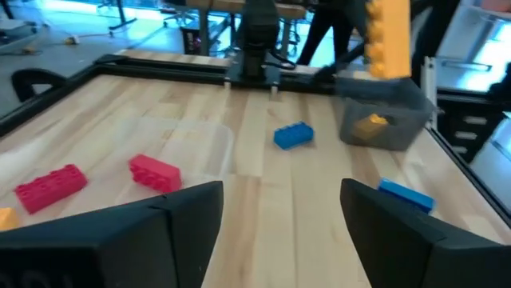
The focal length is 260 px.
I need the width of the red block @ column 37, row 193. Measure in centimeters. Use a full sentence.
To fit around the red block @ column 37, row 193, the fingers should spread 3.4 cm.
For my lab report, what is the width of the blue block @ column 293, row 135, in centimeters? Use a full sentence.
A gripper closing on the blue block @ column 293, row 135 needs an opening of about 3.6 cm.
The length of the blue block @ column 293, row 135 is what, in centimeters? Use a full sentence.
The longest side of the blue block @ column 293, row 135 is approximately 6.8 cm.
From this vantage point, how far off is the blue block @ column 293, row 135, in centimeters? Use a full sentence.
Relative to the camera, the blue block @ column 293, row 135 sits at a depth of 42.9 cm.
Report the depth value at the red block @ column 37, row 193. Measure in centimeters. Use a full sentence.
Looking through the camera, the red block @ column 37, row 193 is about 29.3 cm away.
